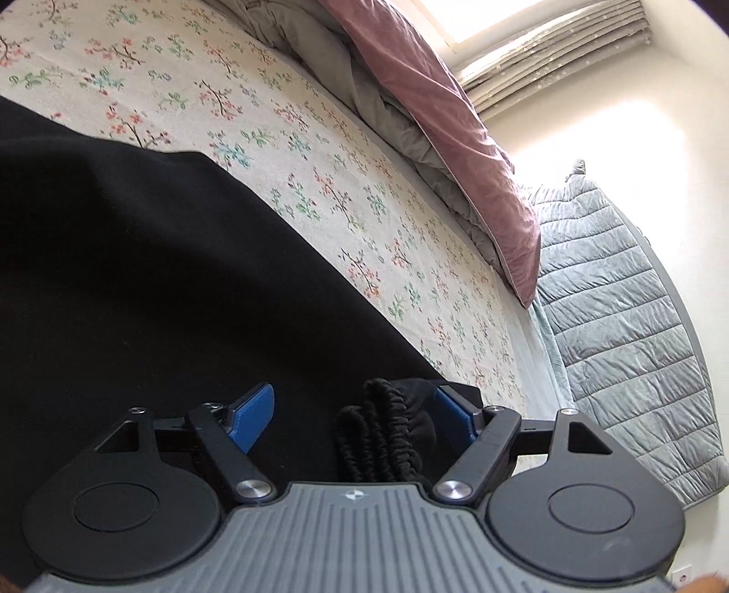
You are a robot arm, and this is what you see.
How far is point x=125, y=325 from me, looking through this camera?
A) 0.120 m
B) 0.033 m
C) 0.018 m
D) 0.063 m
A) 0.120 m
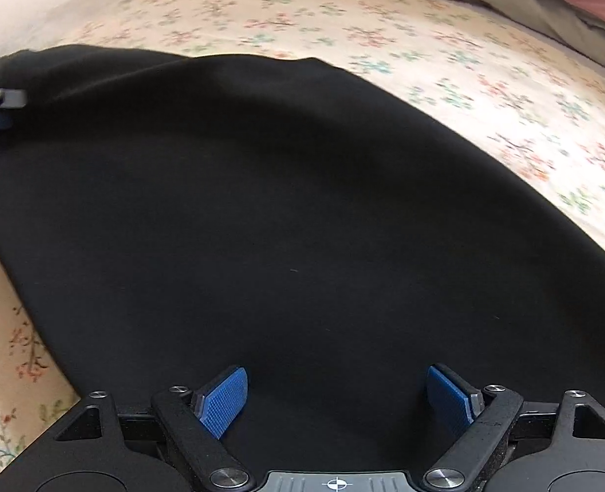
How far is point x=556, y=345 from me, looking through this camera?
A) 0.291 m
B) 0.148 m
B) 0.148 m
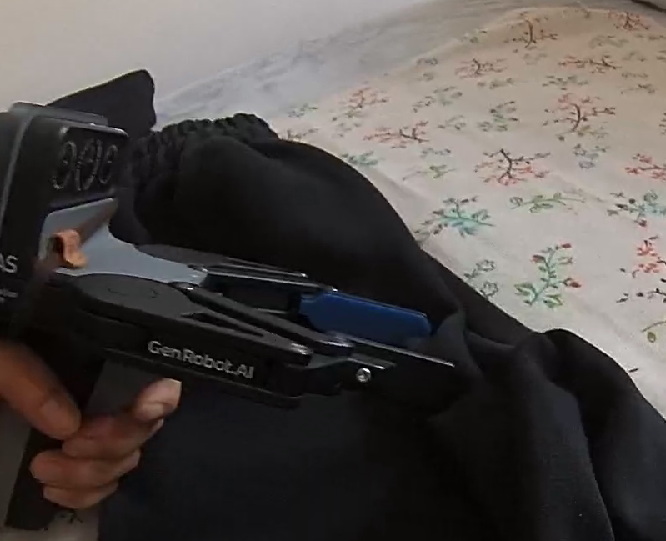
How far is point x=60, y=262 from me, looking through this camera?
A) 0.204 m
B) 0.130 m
A) 0.204 m
